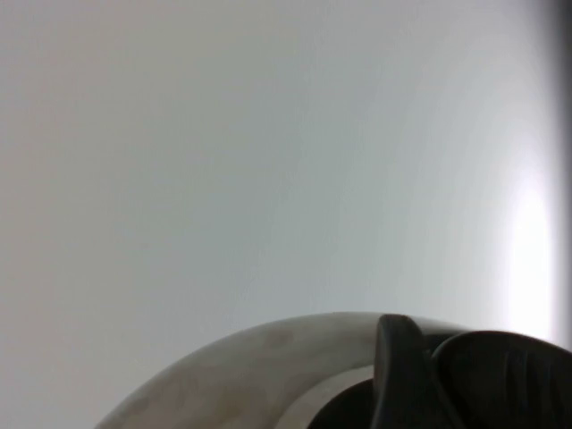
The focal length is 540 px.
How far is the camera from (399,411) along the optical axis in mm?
77

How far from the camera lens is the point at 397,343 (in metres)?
0.097

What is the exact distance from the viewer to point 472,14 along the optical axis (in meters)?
0.440

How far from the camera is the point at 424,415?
0.247ft

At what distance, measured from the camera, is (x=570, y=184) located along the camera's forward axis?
46.6 cm
